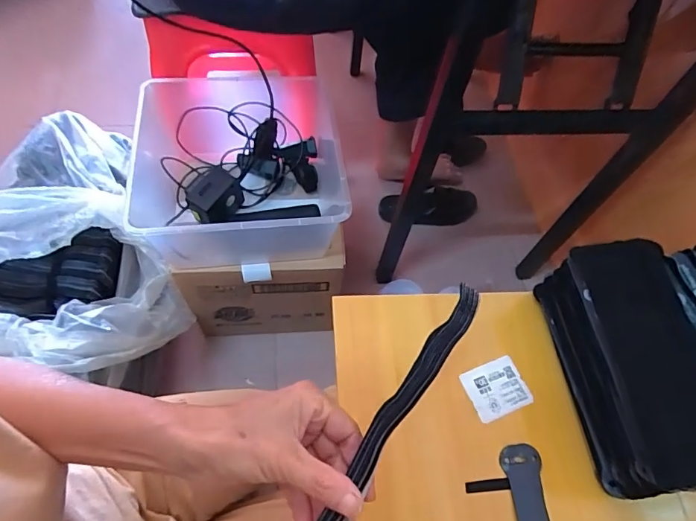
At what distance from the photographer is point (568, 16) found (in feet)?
3.94

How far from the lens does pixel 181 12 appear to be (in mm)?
737

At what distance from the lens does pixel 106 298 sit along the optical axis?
69.5 cm

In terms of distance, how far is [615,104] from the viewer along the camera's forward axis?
2.035ft

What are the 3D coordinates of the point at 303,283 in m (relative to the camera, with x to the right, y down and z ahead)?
(-0.077, 0.040, 0.764)

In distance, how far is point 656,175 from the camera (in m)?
0.76

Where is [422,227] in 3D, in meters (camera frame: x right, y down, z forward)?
(0.202, -0.089, 1.176)

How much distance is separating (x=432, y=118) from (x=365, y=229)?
0.70 meters

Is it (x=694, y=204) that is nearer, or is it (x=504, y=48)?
(x=504, y=48)

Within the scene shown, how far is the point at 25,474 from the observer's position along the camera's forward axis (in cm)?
26.4

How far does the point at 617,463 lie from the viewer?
0.37 metres

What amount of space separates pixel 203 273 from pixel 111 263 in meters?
0.17

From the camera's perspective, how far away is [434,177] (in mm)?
1160

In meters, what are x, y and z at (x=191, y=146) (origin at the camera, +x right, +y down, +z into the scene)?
(-0.288, -0.210, 0.802)

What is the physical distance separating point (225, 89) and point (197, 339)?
49.2cm

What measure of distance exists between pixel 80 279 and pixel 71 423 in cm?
50.3

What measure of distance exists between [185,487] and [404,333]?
0.28 meters

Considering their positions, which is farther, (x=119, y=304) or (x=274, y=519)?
(x=119, y=304)

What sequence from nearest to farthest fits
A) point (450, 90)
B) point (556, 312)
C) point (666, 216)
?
point (556, 312) < point (450, 90) < point (666, 216)

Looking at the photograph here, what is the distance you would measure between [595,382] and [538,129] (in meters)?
0.40

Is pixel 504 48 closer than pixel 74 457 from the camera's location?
No

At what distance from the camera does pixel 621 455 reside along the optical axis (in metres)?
0.37

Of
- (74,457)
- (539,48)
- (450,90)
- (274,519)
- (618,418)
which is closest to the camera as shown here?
(74,457)
